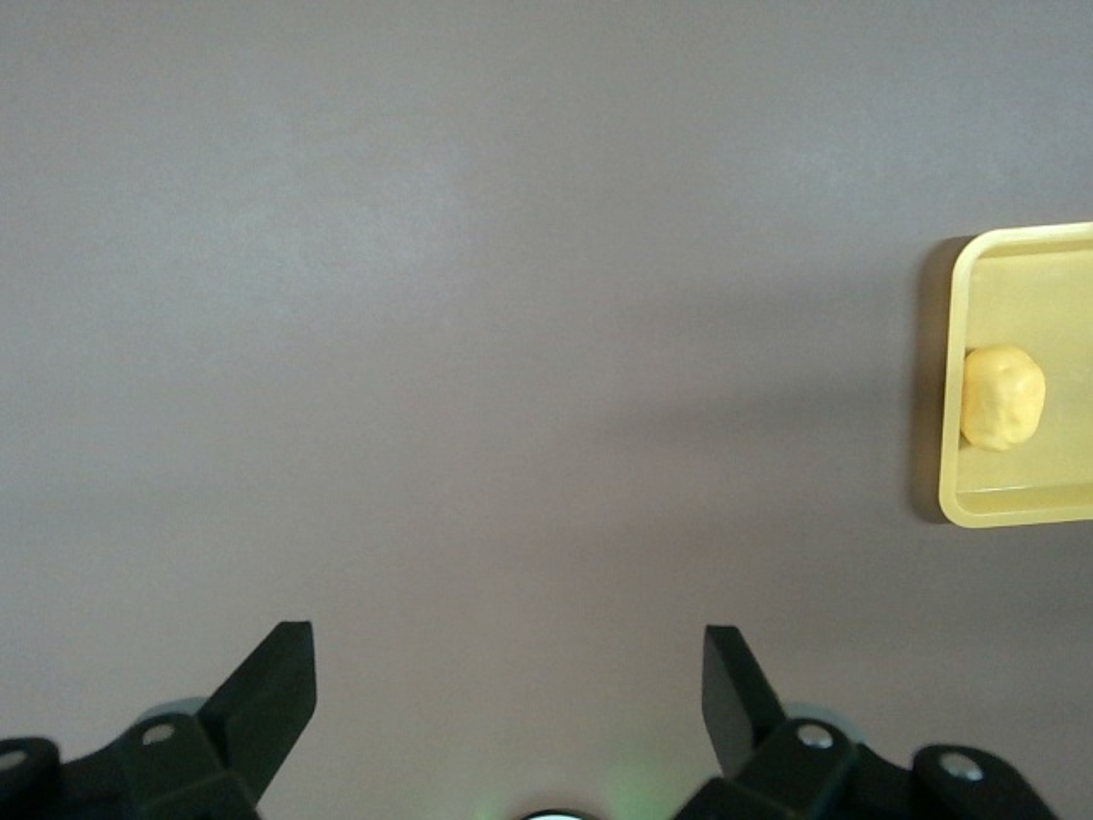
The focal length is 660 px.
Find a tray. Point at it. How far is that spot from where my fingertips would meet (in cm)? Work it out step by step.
Where the fingertips would meet: pixel (510, 667), depth ≈ 16.4 cm
Tray: pixel (1022, 281), depth ≈ 56.6 cm
Ahead = object depth - fingertip depth = 56.6 - 16.4 = 40.2 cm
Right of the fingertips ≈ 41.6 cm
Down from the fingertips ≈ -18.0 cm
Straight-line distance = sqrt(ahead^2 + right^2 + down^2) = sqrt(40.2^2 + 41.6^2 + (-18.0)^2) = 60.6 cm
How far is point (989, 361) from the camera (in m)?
0.56
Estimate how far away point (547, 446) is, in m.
0.59
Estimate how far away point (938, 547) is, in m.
0.61
